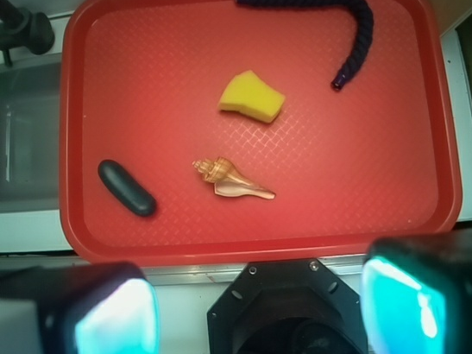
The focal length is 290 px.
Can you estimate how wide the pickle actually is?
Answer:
Around 25 mm
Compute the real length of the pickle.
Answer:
Around 73 mm
